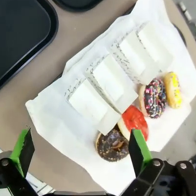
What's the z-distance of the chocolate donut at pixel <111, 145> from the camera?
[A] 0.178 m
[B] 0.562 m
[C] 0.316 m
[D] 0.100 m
C

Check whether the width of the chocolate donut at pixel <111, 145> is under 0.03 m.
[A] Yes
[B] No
B

